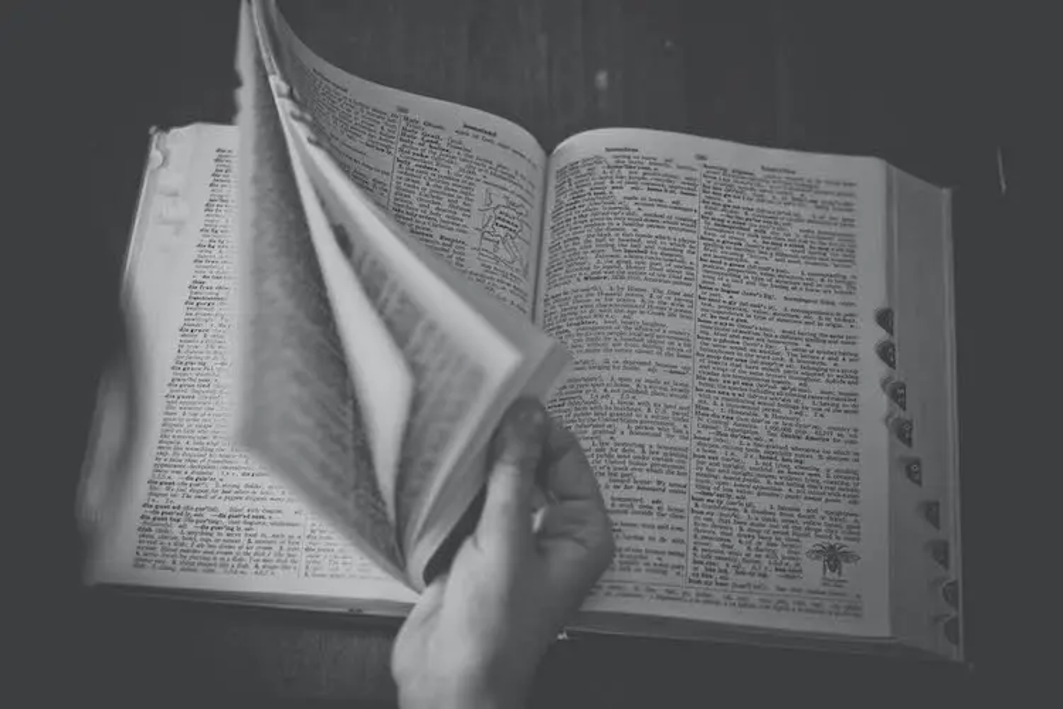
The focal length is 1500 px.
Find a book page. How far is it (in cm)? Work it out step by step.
Location: (724, 373)
Endpoints: (673, 135), (788, 628)
Span in the image = √((788 − 673)² + (628 − 135)²) = 506 px
Real span ≈ 24.0 cm
Distance = focal length × real span ÷ span in the image = 1500 × 24.0 ÷ 506 = 71.1 cm
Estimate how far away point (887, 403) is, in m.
0.712
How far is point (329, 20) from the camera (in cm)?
82.1
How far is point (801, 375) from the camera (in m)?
0.716
